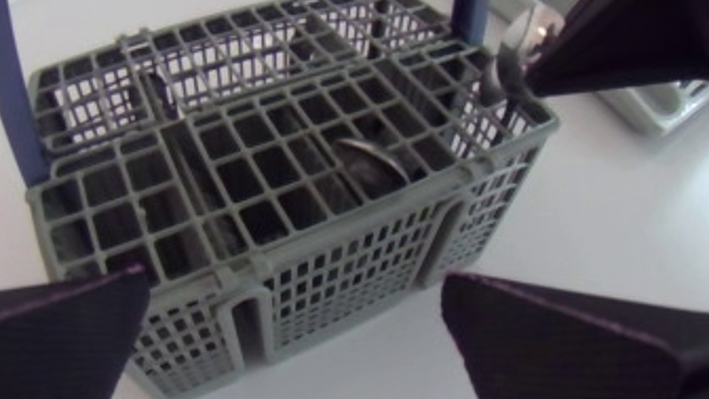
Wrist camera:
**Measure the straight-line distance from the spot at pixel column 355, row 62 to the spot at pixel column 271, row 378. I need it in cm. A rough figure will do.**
17 centimeters

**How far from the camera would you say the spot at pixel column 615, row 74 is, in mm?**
151 millimeters

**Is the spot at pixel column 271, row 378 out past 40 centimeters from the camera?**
no

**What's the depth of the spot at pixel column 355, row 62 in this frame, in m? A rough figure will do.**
0.21 meters

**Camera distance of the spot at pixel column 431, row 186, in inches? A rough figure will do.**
7 inches

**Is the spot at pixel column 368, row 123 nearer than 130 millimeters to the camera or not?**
no

